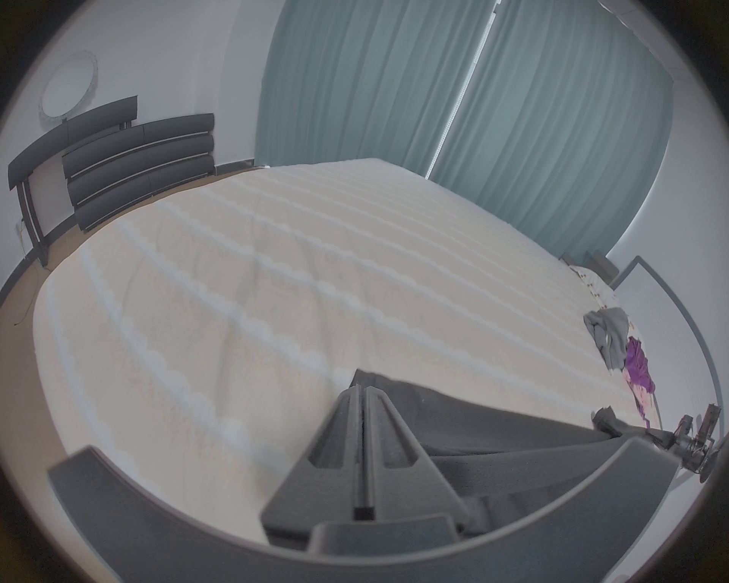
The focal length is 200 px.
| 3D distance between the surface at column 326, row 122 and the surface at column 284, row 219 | 62 in. |
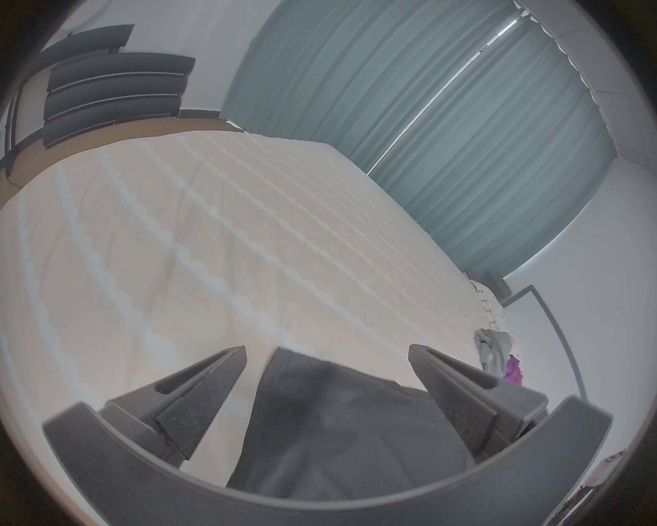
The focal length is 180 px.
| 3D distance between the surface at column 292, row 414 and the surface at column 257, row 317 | 4 in. |
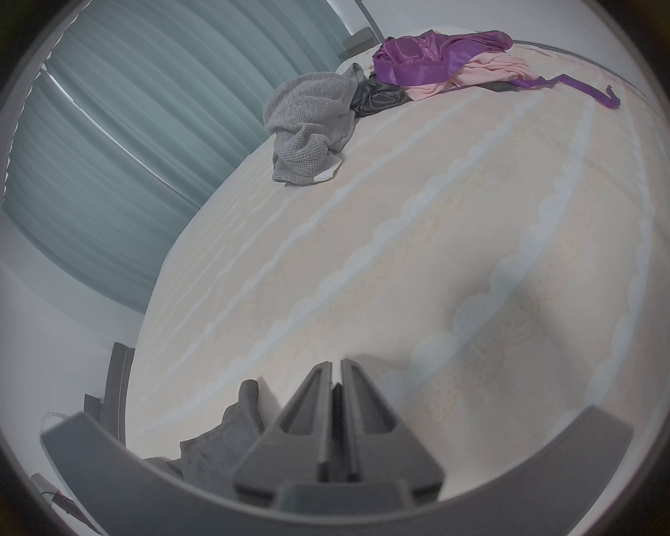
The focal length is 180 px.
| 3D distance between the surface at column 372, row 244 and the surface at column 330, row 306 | 2 in. |
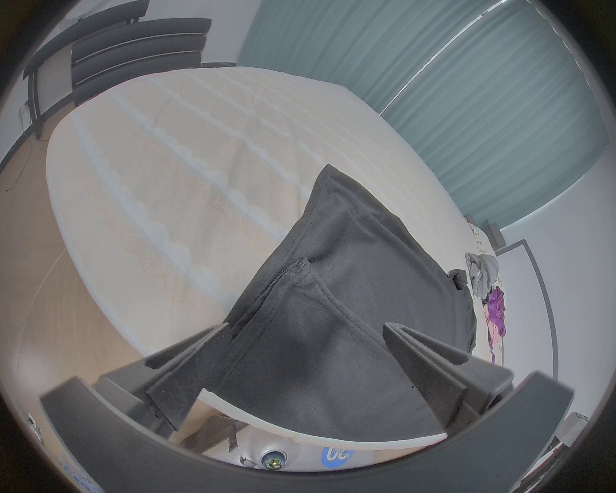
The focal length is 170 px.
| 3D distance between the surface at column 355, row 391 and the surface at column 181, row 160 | 11 in. |
